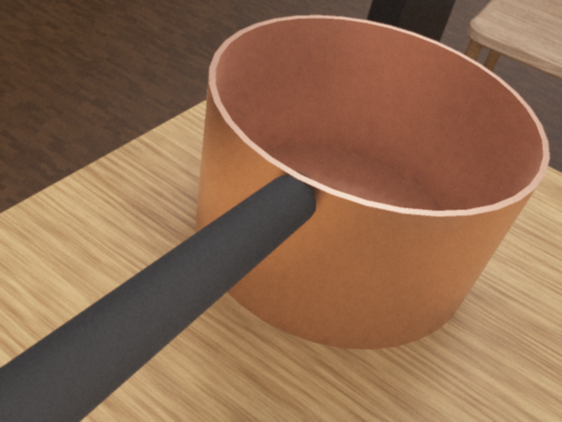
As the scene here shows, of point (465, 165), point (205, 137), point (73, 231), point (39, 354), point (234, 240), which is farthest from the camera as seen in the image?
point (465, 165)

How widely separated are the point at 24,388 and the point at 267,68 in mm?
265

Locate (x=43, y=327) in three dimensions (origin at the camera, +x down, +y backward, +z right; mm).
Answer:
(54, -289, -109)

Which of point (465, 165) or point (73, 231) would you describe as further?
point (465, 165)

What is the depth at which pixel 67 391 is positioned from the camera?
0.143 metres

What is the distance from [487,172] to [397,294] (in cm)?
11.8

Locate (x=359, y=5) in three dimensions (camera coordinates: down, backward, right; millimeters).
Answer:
(-759, -2319, 291)

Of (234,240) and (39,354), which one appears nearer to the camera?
(39,354)

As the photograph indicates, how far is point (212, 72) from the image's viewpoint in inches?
11.71

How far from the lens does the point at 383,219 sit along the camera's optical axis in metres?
0.250

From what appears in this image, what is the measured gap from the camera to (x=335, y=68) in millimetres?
389

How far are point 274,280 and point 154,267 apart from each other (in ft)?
0.378

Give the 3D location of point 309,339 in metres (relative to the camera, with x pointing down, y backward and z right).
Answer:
(0.064, -0.311, 0.014)

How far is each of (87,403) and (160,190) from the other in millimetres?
232

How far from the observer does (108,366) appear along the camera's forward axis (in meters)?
0.154

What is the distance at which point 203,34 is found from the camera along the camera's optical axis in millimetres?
1936

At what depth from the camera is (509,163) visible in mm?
339

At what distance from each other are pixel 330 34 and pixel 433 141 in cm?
9.3

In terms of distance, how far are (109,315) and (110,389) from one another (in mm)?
19

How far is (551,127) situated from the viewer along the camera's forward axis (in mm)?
1912

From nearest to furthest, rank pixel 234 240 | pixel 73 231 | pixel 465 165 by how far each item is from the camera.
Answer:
pixel 234 240, pixel 73 231, pixel 465 165

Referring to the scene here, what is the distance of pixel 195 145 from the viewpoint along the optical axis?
1.344 feet
